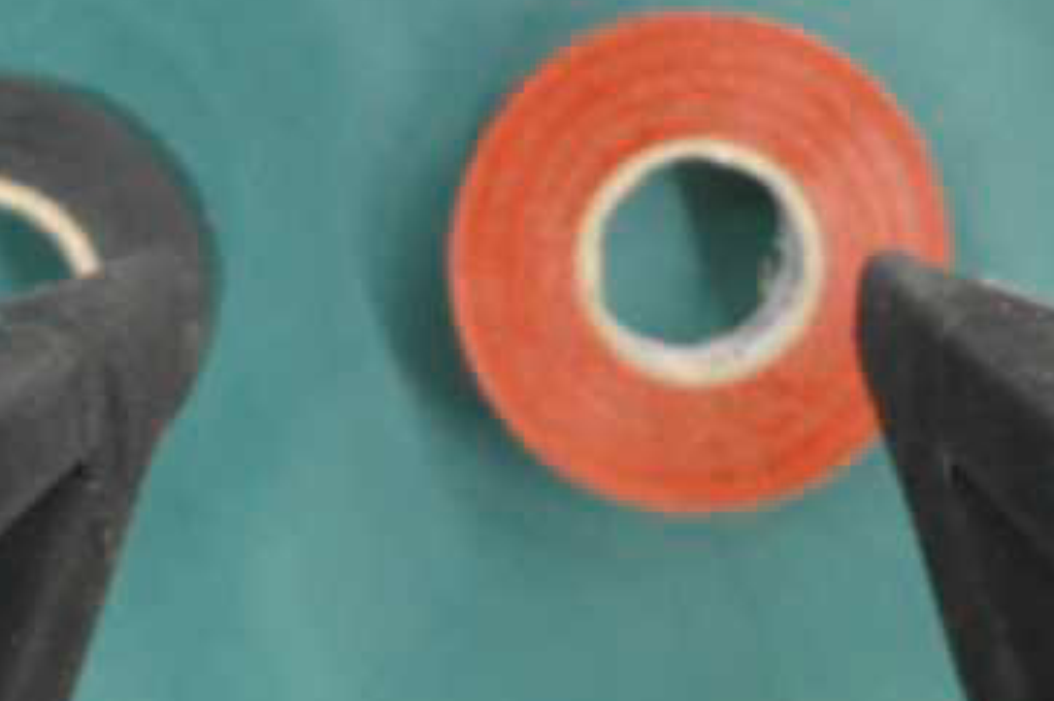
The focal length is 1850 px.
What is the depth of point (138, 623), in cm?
29.9
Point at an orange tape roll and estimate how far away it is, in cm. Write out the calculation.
Location: (752, 414)
Edge pixels: (594, 491), (783, 28)
Apparent size = sqrt((783 - 594)**2 + (491 - 28)**2) = 500 px
Real size ~ 7.5 cm
Depth = focal length * real size / apparent size = 1850 * 7.5 / 500 = 27.8 cm
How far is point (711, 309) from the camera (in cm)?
29.5
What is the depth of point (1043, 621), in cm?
13.4
